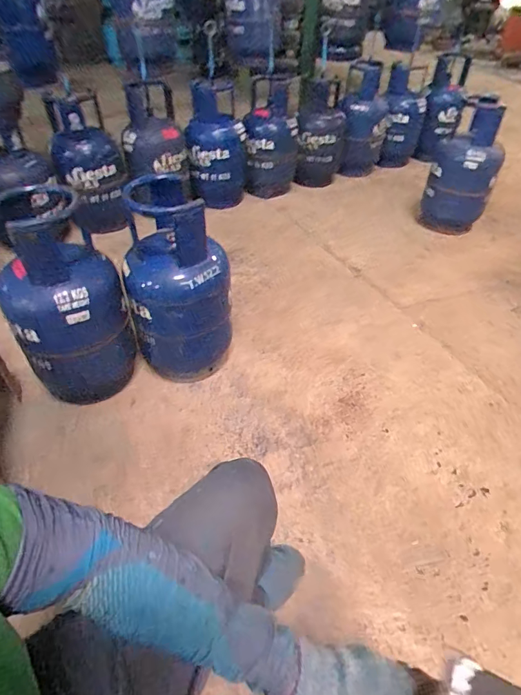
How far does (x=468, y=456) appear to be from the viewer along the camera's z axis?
3.695 feet

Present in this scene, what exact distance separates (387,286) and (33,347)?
4.396 ft

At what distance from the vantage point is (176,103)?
2.072 metres

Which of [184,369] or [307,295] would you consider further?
[307,295]

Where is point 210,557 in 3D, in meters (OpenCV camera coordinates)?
(-0.057, 0.242, 0.467)

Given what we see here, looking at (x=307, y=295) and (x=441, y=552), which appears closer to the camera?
(x=441, y=552)

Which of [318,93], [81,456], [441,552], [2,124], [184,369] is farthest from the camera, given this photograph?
[318,93]

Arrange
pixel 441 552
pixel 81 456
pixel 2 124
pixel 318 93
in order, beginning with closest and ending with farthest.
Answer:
1. pixel 441 552
2. pixel 81 456
3. pixel 2 124
4. pixel 318 93

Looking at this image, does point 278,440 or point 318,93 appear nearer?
point 278,440

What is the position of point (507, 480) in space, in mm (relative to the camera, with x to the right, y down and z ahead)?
(650, 351, 1070)

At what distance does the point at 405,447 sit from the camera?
3.688ft

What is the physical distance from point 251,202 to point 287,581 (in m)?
1.690

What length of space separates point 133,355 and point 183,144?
3.601 feet

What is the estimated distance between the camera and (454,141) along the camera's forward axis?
5.706 feet

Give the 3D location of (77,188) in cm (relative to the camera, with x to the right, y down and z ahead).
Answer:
(-72.7, -63.0, 161.0)

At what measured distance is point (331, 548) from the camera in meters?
0.931

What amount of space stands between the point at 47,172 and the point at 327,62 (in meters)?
1.557

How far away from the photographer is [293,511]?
0.985 meters

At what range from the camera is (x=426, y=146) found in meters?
2.493

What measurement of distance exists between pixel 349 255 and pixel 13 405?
56.04 inches

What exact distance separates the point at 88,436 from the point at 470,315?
1435mm

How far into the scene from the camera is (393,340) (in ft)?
4.825

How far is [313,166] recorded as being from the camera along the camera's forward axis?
219.0 cm
